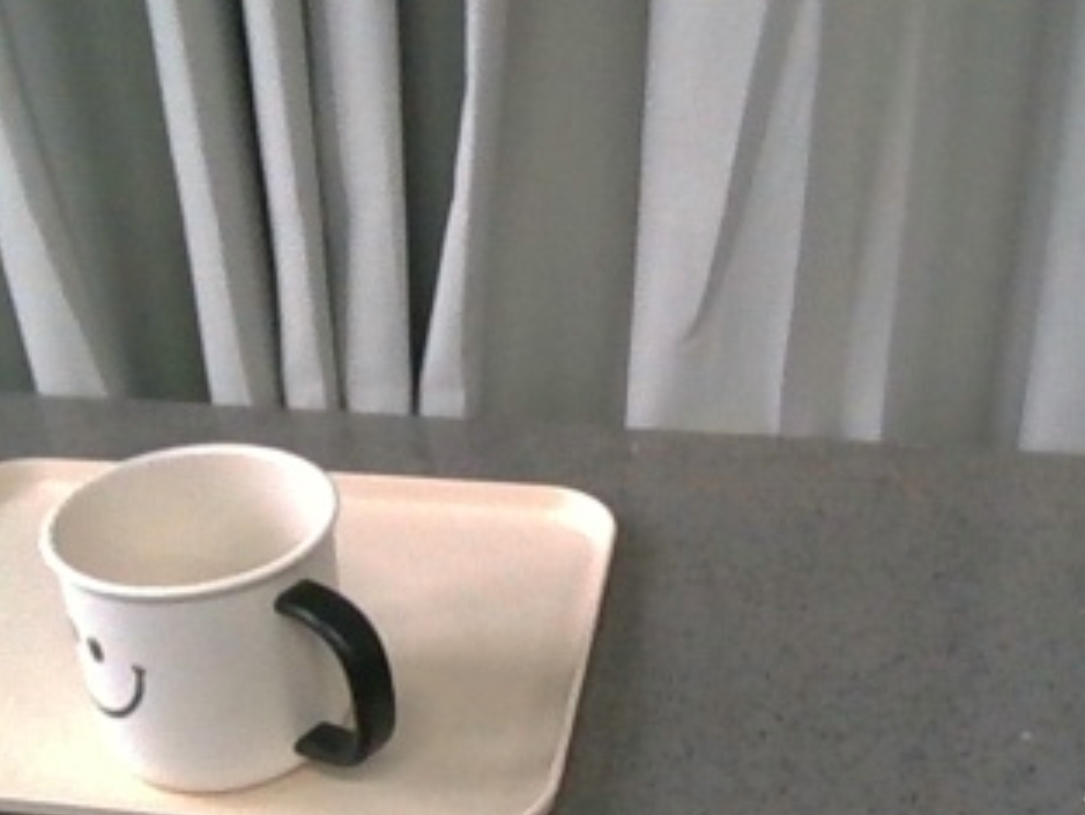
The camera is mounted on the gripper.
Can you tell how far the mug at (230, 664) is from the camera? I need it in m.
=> The mug at (230, 664) sits about 0.420 meters away.
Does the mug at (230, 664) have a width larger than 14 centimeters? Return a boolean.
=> False
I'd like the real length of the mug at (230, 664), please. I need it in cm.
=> Approximately 12.1 centimeters.
